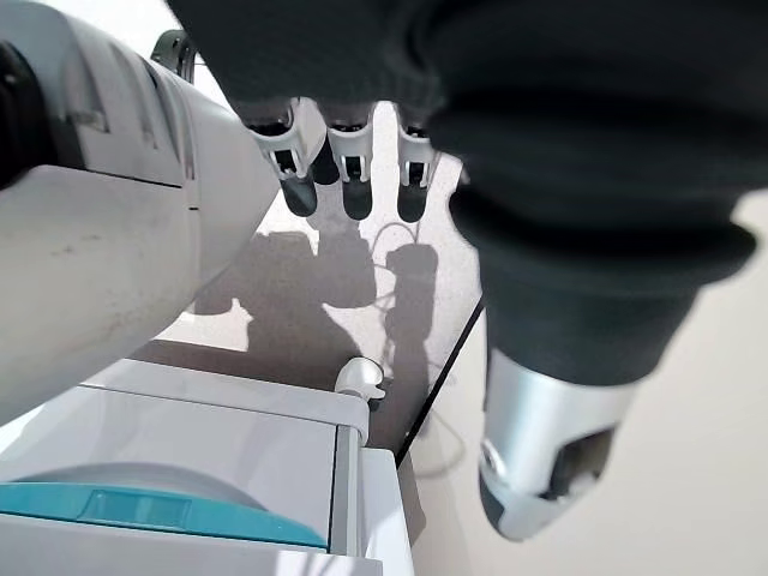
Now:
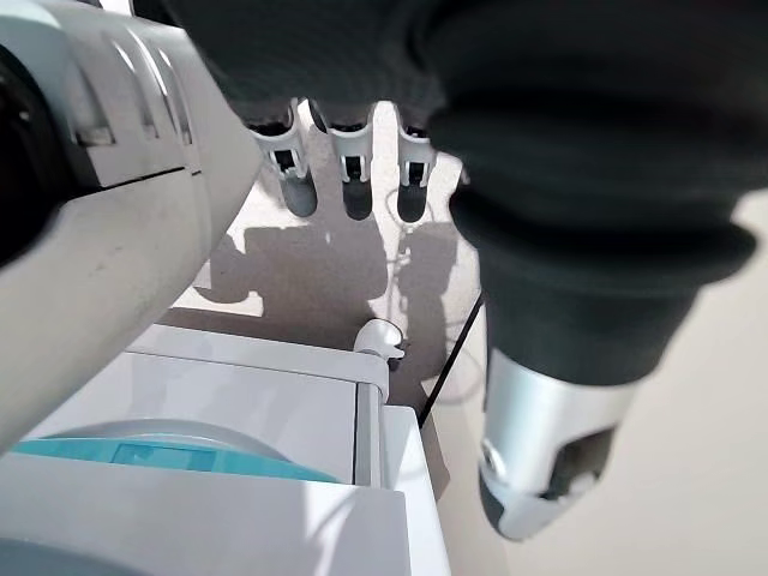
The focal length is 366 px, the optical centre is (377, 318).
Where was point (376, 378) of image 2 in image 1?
[356, 420]
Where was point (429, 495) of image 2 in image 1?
[405, 544]
